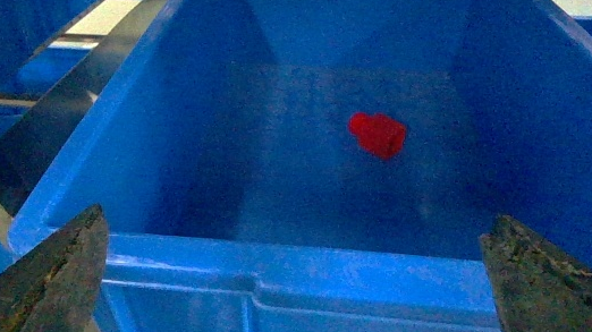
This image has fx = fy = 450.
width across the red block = 0.064 meters.
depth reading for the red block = 0.484 meters.
